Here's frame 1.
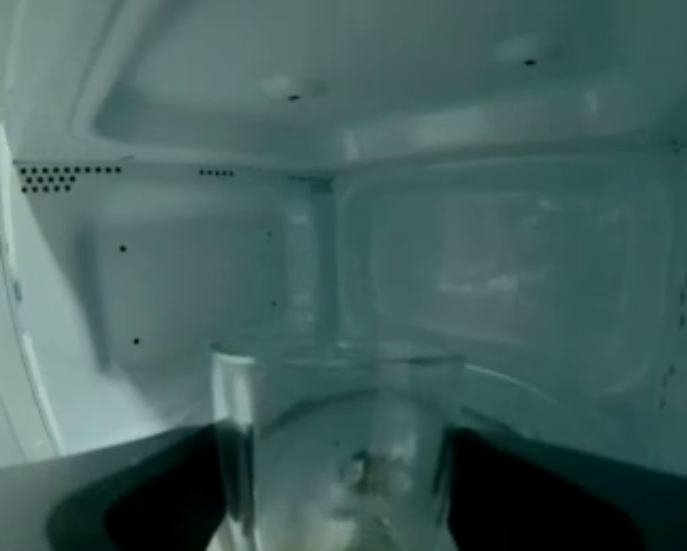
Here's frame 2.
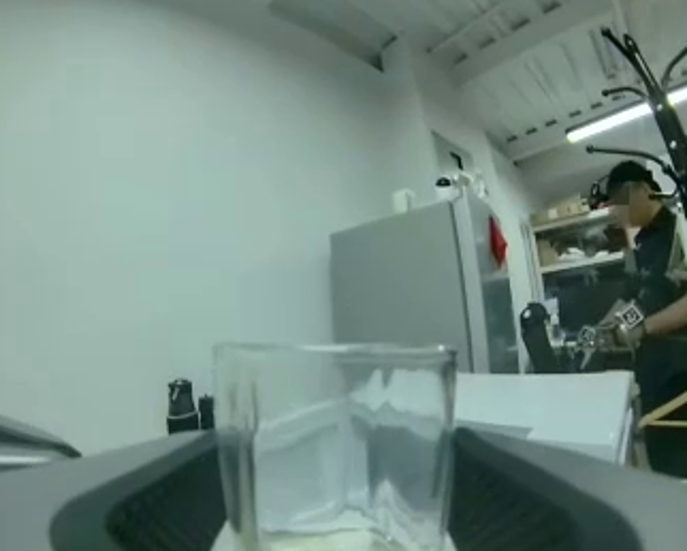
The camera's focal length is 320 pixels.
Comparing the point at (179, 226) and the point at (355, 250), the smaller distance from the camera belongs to the point at (179, 226).
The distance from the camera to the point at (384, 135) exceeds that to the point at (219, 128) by 62 centimeters.
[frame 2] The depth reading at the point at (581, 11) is 131 centimeters.
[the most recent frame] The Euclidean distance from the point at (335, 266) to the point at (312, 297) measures 15 centimeters.
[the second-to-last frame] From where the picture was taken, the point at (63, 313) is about 15 centimeters away.
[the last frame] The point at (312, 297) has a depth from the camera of 121 centimeters.
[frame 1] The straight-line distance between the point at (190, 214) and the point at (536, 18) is 23 centimeters.
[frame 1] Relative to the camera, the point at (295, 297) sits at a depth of 31 centimeters.
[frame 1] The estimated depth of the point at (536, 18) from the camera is 9 centimeters.
